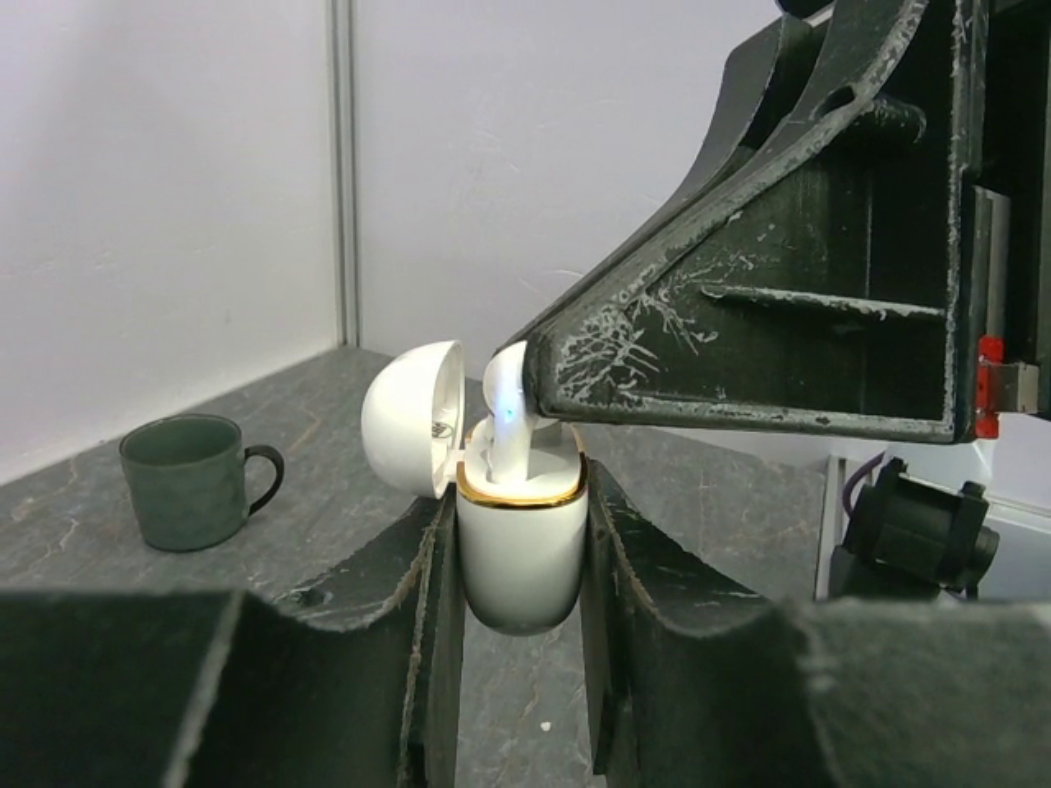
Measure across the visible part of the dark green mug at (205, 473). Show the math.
Physical size: about 11.6 cm
Opposite edges: (190, 414), (223, 541)
Size in the image = sqrt((223 - 190)^2 + (541 - 414)^2) = 131 px
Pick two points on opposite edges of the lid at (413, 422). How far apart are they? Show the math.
Physical size: about 2.6 cm
Opposite edges: (413, 350), (413, 493)
Size in the image = 493 - 350 = 143 px
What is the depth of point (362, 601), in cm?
7.5
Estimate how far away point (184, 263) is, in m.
0.75
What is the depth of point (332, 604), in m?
0.07
